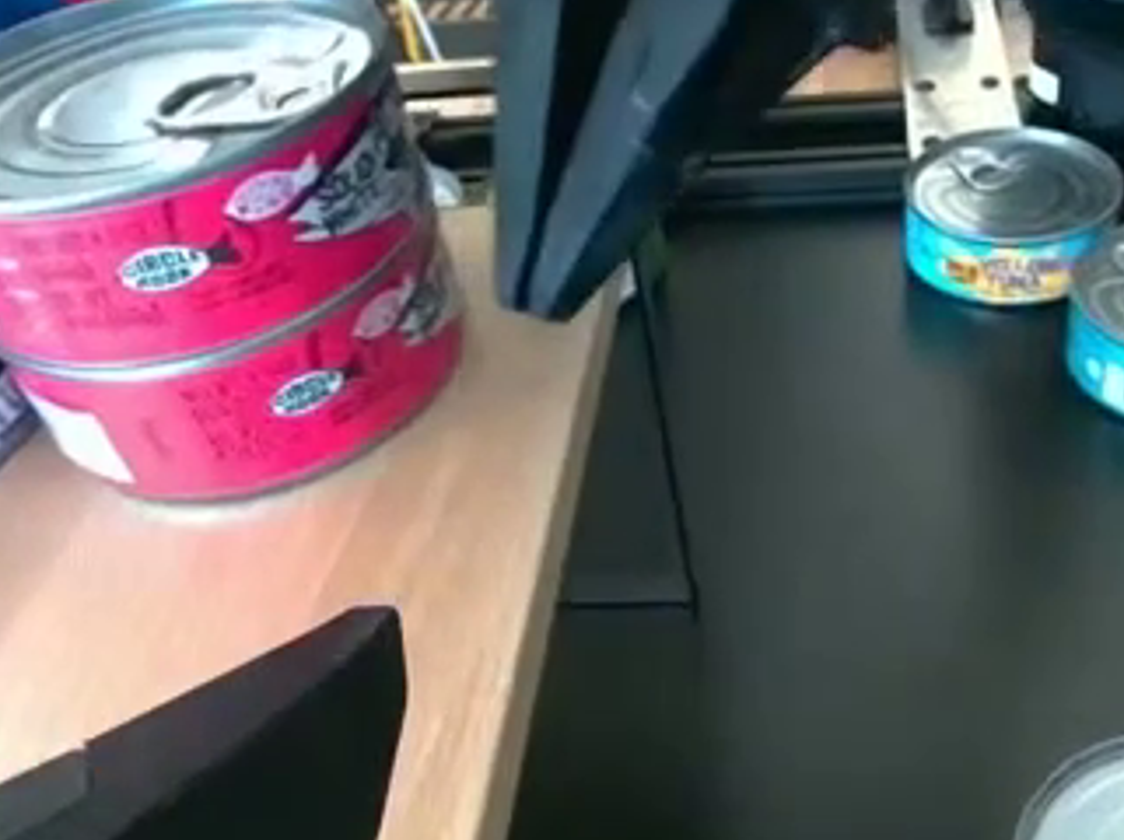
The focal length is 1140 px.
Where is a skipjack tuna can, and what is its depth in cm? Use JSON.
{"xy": [148, 166], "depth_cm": 16.9}
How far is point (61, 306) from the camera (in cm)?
17.1
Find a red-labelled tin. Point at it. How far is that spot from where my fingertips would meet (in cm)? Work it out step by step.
Where the fingertips would meet: at (797, 653), depth ≈ 11.0 cm
Red-labelled tin: at (218, 425), depth ≈ 18.8 cm
Ahead = object depth - fingertip depth = 18.8 - 11.0 = 7.8 cm
Right of the fingertips ≈ -8.9 cm
Down from the fingertips ≈ -2.4 cm
Distance = √(ahead² + right² + down²) = √(7.8² + (-8.9)² + (-2.4)²) = 12.1 cm
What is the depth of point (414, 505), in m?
0.196
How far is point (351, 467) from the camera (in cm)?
20.5
